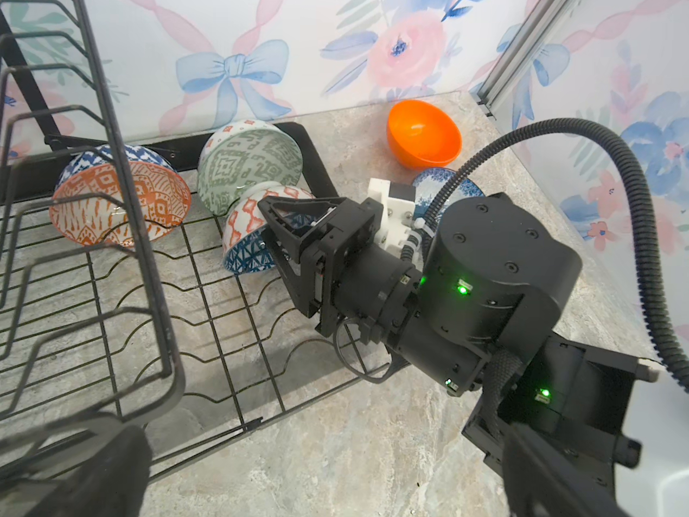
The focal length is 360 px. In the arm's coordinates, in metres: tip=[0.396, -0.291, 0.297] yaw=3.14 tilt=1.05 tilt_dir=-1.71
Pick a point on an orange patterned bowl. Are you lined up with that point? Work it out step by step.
Orange patterned bowl: at (90, 221)
Where the gripper would land if lowered straight down: (250, 476)
Offset right in the image ≈ -0.182 m
Offset up in the image ≈ 0.205 m
Image right, in the arm's axes = (cos(yaw), sin(yaw)) = (cos(3.14), sin(3.14)) = (-1.000, 0.002)
Image up, in the arm's axes = (-sin(yaw), cos(yaw)) = (-0.002, -1.000)
Move = offset right · image right + offset up · image up = -0.182 · (-1.000, 0.002) + 0.205 · (-0.002, -1.000) = (0.182, -0.205) m
Goal = tip + move = (0.396, -0.291) + (0.182, -0.205) = (0.578, -0.496) m
Length of the move = √(0.182² + (-0.205)²) = 0.274 m
Lined up (within 0.02 m)? 0.274 ≥ 0.02, so no
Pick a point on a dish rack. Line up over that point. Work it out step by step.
Dish rack: at (21, 372)
Where the gripper would land if lowered straight down: (250, 476)
Offset right in the image ≈ -0.198 m
Offset up in the image ≈ 0.070 m
Image right, in the arm's axes = (cos(yaw), sin(yaw)) = (cos(3.14), sin(3.14)) = (-1.000, 0.002)
Image up, in the arm's axes = (-sin(yaw), cos(yaw)) = (-0.002, -1.000)
Move = offset right · image right + offset up · image up = -0.198 · (-1.000, 0.002) + 0.070 · (-0.002, -1.000) = (0.198, -0.070) m
Goal = tip + move = (0.396, -0.291) + (0.198, -0.070) = (0.594, -0.361) m
Length of the move = √(0.198² + (-0.070)²) = 0.210 m
Lined up already (within 0.02 m)? 0.210 ≥ 0.02, so no
